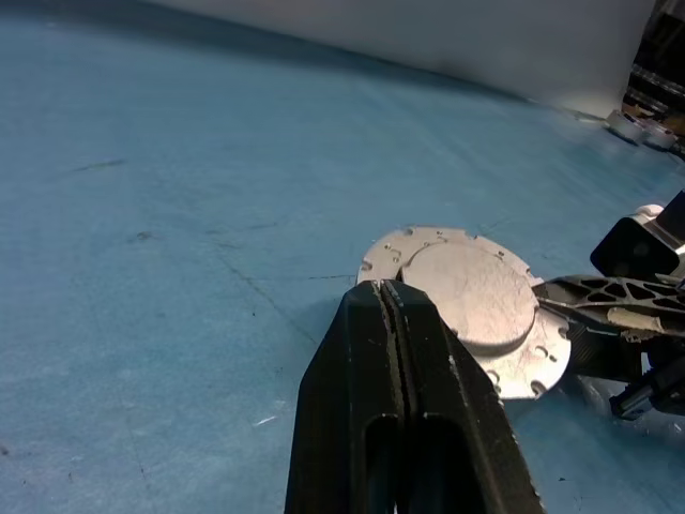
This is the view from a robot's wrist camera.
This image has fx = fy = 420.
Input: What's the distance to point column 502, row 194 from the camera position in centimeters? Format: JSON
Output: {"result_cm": 41.8}
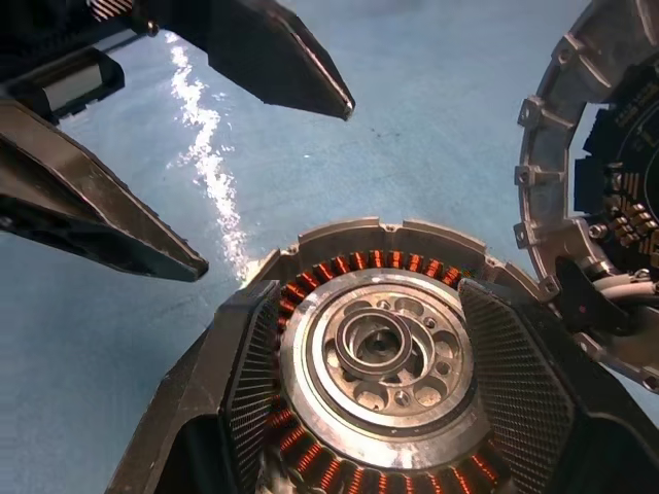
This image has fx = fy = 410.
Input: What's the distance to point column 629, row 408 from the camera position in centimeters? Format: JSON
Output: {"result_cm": 6.0}
